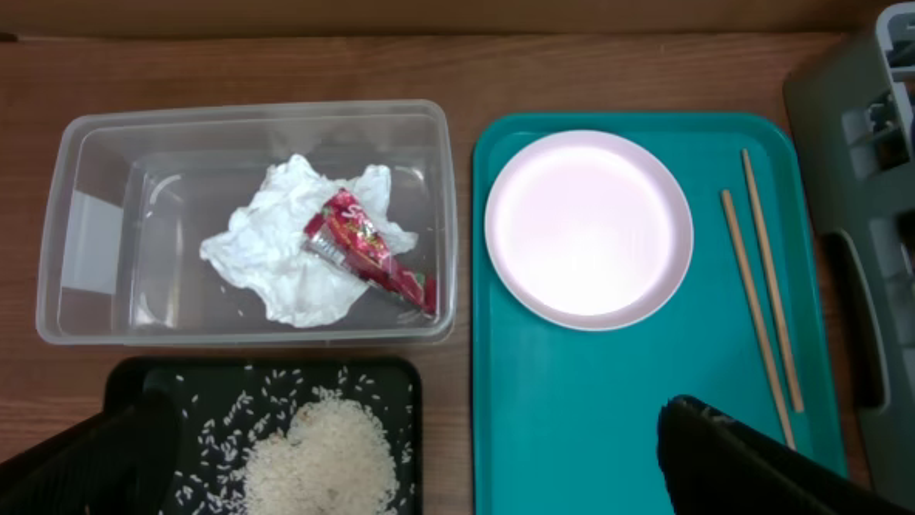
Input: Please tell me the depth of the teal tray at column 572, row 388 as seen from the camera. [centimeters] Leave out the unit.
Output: 44.4
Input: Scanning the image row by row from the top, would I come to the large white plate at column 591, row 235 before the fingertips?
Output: yes
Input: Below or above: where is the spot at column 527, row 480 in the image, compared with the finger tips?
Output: below
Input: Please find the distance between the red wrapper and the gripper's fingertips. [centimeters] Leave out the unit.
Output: 33.9
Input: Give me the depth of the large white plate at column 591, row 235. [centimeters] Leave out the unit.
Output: 47.2
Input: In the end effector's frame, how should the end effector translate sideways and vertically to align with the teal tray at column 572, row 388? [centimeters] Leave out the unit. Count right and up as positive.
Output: (13.3, -24.3)
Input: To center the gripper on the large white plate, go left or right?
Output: right
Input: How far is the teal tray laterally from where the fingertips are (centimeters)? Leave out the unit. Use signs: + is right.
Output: 13.3
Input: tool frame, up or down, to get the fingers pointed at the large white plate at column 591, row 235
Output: down
